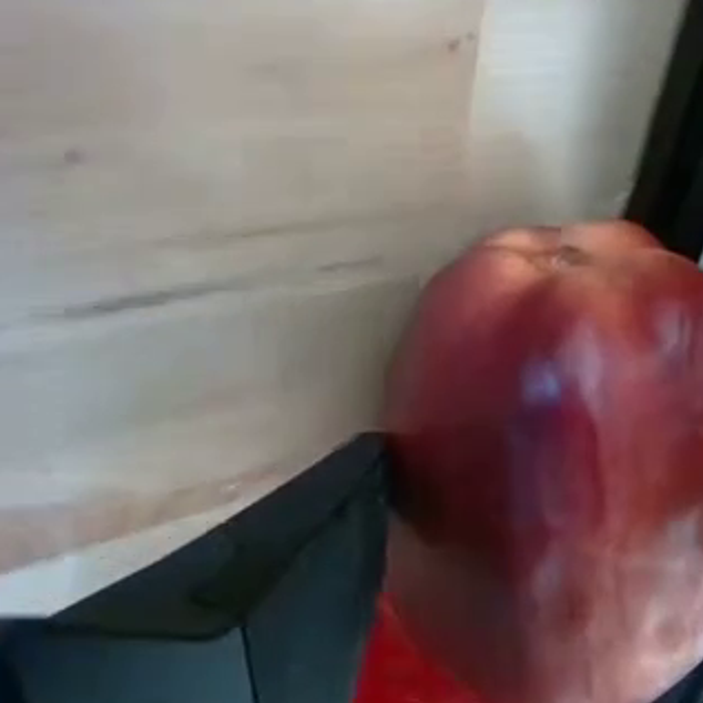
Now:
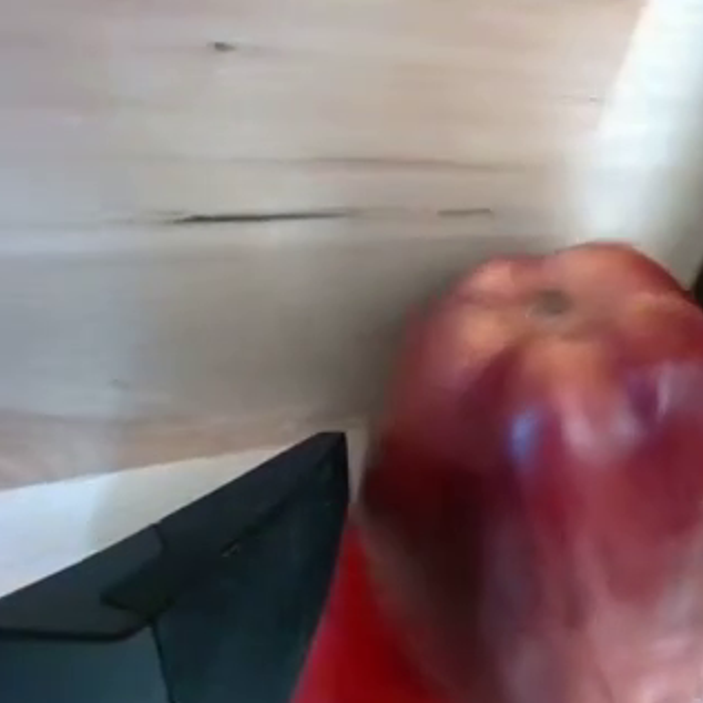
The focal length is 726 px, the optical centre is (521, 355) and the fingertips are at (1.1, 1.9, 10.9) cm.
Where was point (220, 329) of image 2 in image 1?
[144, 405]
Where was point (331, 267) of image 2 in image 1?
[242, 332]
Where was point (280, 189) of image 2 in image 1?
[168, 271]
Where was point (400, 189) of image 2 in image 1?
[285, 253]
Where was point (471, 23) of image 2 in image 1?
[308, 94]
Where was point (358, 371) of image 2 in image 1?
[305, 417]
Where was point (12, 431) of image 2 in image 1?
out of view
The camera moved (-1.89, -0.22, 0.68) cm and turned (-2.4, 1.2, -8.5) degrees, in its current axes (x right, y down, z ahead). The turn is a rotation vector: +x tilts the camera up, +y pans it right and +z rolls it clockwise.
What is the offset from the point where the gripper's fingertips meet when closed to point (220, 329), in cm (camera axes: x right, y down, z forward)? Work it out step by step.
Same point in image 1: (144, 405)
Lens distortion: small
Without the rotation = (144, 405) rotated by (2.4, -1.2, 8.5) degrees = (124, 317)
Disparity in x = 124 - 220 = -96 px
Pixels from centre = 124 - 521 = -397 px
Depth = (focal length × move right - pixels from centre × move ahead) / disparity = (726 × (-1.89) - (-397) × 0.68) / (-96) = (-1372.14 - (-269.96)) / (-96) = -1102.18 / (-96) = 11.5 cm
Right of the camera = (x - centre x) × depth / focal length = (220 - 521) × 11.5 / 726 = -4.8 cm
Down from the camera = (y - centre y) × depth / focal length = (329 - 355) × 11.5 / 726 = -0.4 cm
From the fingertips = (right, down, depth) - fingertips = (-4.8, -0.4, 11.5) - (1.1, 1.9, 10.9) = (-5.9, -2.3, 0.6) cm
If I closed now, would that point be between the fingertips? no
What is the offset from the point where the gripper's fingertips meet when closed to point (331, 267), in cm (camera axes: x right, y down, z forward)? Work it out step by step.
Same point in image 1: (242, 332)
Lens distortion: small
Without the rotation = (242, 332) rotated by (2.4, -1.2, 8.5) degrees = (232, 259)
Disparity in x = 232 - 331 = -99 px
Pixels from centre = 232 - 521 = -289 px
Depth = (focal length × move right - pixels from centre × move ahead) / disparity = (726 × (-1.89) - (-289) × 0.68) / (-99) = (-1372.14 - (-196.52)) / (-99) = -1175.62 / (-99) = 11.9 cm
Right of the camera = (x - centre x) × depth / focal length = (331 - 521) × 11.9 / 726 = -3.1 cm
Down from the camera = (y - centre y) × depth / focal length = (267 - 355) × 11.9 / 726 = -1.4 cm
From the fingertips = (right, down, depth) - fingertips = (-3.1, -1.4, 11.9) - (1.1, 1.9, 10.9) = (-4.2, -3.3, 1.0) cm
If I closed now, would that point be between the fingertips? no
